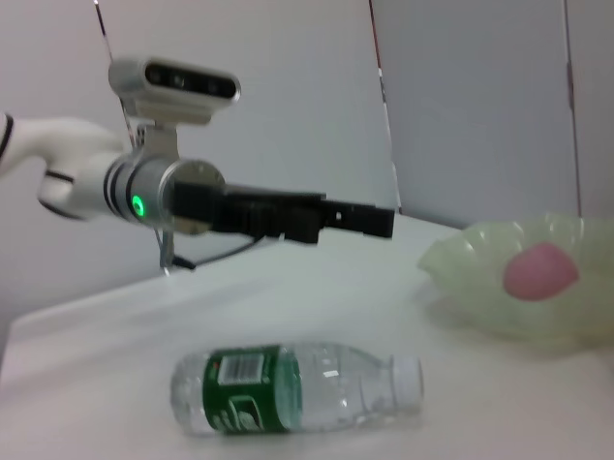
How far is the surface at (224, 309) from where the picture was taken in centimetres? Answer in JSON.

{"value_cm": 69.1}

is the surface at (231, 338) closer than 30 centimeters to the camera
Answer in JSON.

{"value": false}

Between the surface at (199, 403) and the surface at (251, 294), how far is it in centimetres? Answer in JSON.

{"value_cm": 30.4}

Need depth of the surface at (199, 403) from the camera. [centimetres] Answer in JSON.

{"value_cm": 42.3}

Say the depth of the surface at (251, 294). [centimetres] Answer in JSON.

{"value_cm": 72.4}

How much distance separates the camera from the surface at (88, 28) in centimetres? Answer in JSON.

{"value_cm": 80.3}

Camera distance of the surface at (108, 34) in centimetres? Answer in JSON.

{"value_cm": 81.1}

